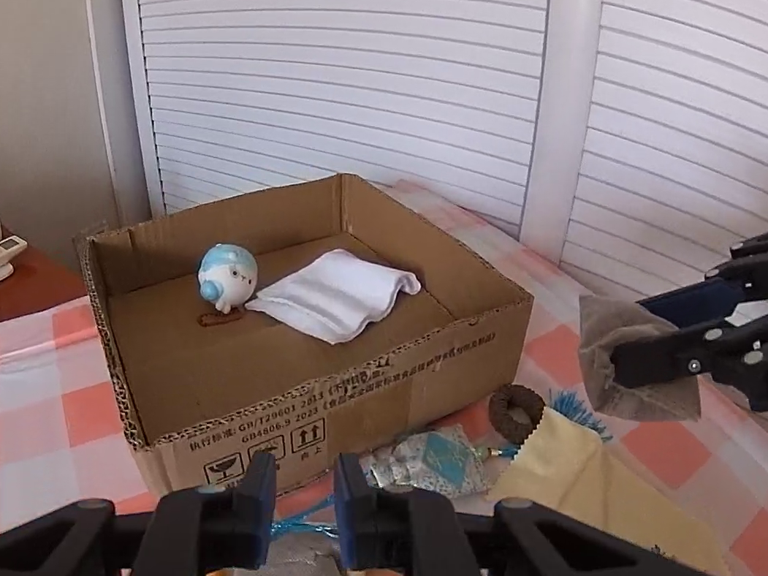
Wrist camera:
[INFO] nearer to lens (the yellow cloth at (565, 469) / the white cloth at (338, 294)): yellow cloth
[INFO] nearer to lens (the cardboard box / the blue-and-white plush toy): cardboard box
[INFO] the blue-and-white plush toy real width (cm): 4.7
